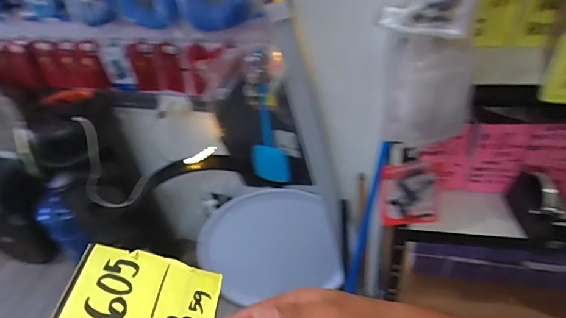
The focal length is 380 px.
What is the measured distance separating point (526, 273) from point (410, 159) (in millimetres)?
607

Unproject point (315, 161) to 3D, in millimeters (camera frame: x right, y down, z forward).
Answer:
(105, 7, 1227)

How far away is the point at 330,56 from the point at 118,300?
2.394 feet

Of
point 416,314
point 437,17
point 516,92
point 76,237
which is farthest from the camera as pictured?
point 76,237

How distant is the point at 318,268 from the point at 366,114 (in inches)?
28.53

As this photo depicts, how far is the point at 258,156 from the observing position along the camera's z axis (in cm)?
122.8

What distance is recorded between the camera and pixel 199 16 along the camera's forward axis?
37.38 inches

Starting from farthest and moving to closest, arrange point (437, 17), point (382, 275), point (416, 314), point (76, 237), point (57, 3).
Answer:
point (76, 237) → point (382, 275) → point (57, 3) → point (437, 17) → point (416, 314)

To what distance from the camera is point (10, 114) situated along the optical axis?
1.30 m

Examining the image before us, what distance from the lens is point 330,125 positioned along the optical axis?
1122 mm

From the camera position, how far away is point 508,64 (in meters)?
0.63

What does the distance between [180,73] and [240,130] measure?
0.25 meters

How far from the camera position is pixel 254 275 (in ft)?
4.99

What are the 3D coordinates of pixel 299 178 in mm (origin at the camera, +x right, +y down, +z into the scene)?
(56, 66, 1307)

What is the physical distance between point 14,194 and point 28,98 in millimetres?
553

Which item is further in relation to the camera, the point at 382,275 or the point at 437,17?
the point at 382,275

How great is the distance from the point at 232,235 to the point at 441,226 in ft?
2.94

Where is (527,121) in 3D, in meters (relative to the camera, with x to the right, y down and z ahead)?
(0.477, -0.073, 0.740)

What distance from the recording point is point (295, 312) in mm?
321

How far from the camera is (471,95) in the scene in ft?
1.96

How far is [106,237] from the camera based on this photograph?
136.7cm

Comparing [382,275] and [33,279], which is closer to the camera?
[382,275]

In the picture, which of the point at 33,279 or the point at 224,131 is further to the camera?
the point at 33,279
